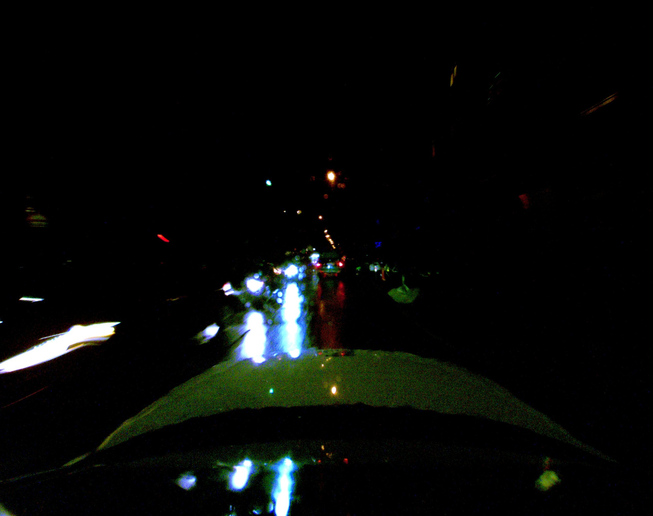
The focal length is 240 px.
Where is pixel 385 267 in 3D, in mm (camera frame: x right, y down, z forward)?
(3269, 673, 14613)

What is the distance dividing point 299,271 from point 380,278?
16.9 feet

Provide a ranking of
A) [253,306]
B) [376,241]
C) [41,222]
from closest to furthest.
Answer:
[253,306]
[41,222]
[376,241]

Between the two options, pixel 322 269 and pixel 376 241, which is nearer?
pixel 322 269

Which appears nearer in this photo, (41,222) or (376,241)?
(41,222)

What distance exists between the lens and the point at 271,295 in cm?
869

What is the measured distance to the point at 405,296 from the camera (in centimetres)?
792

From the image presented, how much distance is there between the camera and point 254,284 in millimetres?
7785

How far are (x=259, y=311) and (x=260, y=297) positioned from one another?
1827 mm

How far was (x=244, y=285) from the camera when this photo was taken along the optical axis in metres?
7.63

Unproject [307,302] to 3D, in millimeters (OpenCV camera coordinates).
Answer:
(-709, 1382, 7408)

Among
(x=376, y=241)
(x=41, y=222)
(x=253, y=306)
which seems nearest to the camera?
(x=253, y=306)

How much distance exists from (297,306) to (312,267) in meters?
9.68

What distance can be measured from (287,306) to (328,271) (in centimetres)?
980

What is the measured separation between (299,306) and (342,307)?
1237mm

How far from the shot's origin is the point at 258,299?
785 centimetres

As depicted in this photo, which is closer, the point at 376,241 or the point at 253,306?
the point at 253,306

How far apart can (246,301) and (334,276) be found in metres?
9.54

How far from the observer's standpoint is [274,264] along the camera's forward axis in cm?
925

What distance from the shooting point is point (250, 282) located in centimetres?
771

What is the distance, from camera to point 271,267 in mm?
9032

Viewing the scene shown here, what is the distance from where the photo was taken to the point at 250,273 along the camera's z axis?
25.9ft

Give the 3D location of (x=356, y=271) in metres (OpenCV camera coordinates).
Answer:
(1.73, 0.99, 16.73)
